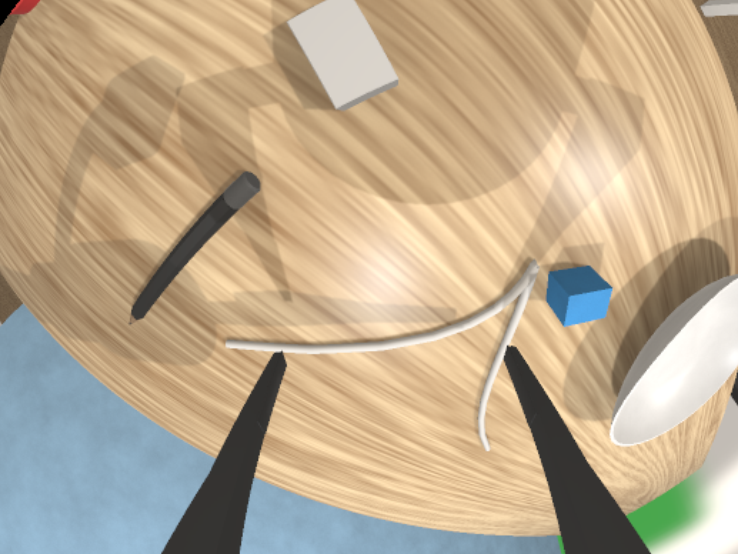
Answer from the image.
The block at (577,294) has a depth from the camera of 112 millimeters.
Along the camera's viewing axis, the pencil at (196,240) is 126 millimeters out.
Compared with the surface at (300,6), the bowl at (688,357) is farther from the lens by 69 millimeters.
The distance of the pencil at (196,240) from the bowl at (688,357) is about 382 millimeters.
